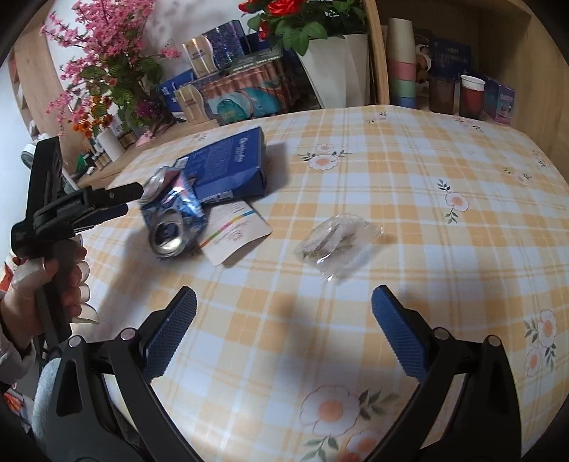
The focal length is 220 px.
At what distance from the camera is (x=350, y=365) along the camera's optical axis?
121mm

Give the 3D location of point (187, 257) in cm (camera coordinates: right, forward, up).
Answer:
(-10.7, 22.3, -3.3)

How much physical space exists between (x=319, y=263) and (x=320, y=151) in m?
0.185

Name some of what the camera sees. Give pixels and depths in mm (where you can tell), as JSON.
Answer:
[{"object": "crumpled clear plastic wrapper", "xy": [334, 238]}, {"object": "white card", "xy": [237, 231], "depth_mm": 213}, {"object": "can", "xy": [174, 220], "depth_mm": 208}]

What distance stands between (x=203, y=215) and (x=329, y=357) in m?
0.188

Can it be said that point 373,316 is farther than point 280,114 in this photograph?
No

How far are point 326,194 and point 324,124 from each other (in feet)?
0.642

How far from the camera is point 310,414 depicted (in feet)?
0.341

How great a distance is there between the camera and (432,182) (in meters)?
0.209

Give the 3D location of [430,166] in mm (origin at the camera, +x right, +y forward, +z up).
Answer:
(185, 226, 78)

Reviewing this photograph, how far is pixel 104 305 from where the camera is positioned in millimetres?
204

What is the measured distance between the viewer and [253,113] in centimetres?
47.9

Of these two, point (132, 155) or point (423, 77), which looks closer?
point (423, 77)

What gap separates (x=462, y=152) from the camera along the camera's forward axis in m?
0.232

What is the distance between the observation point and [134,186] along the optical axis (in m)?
0.183

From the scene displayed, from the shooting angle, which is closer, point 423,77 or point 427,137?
point 427,137

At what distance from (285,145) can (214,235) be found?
0.196 m

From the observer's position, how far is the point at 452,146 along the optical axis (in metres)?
0.246
